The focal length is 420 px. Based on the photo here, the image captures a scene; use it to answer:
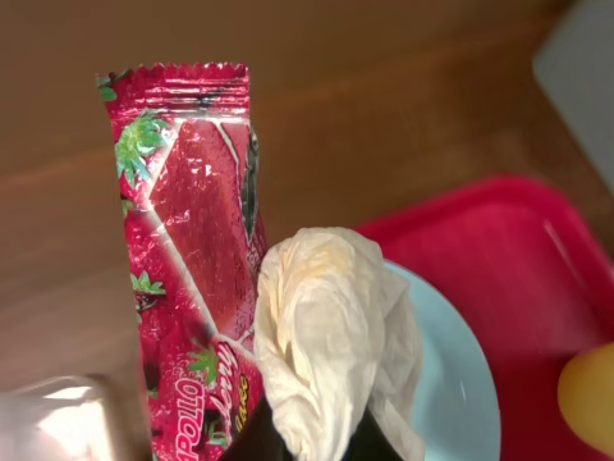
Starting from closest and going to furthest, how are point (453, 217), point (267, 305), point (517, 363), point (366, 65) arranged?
point (267, 305)
point (517, 363)
point (453, 217)
point (366, 65)

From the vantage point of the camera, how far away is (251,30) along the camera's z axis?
0.898 feet

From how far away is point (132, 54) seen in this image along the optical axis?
0.26 meters

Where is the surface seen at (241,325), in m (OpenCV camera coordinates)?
(-0.016, 0.023, 0.103)

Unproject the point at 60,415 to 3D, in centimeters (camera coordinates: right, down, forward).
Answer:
(-15.2, 11.4, 25.6)

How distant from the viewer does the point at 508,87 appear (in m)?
0.32

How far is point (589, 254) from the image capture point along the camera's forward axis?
0.26m

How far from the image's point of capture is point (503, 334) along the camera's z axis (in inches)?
10.23

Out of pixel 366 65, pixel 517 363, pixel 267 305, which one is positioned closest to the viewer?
pixel 267 305

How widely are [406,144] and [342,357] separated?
26.1cm

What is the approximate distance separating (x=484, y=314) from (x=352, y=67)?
0.21 m

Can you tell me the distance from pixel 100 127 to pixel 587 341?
1.195 ft

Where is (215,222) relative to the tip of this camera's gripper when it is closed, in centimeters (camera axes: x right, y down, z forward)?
(-2.4, -3.6, 0.8)

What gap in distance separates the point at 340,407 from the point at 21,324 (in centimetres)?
28.9

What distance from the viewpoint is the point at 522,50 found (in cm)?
33.2

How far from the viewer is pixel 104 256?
0.29 meters

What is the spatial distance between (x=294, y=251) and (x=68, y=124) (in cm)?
27.5

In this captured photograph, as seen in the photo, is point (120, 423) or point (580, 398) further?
point (120, 423)

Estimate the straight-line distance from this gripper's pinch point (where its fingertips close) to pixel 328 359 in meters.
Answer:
0.03

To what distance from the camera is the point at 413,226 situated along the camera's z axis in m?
0.28

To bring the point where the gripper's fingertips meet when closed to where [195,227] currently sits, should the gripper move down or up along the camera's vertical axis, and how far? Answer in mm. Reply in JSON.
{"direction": "up", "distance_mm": 35}

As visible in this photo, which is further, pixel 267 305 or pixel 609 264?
pixel 609 264

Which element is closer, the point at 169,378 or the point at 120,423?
the point at 169,378

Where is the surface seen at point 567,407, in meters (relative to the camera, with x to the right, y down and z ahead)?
(0.151, 0.103, 0.234)

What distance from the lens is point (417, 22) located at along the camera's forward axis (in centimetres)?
31.6

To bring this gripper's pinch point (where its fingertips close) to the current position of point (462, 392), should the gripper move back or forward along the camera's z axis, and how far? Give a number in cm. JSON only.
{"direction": "forward", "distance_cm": 14.6}
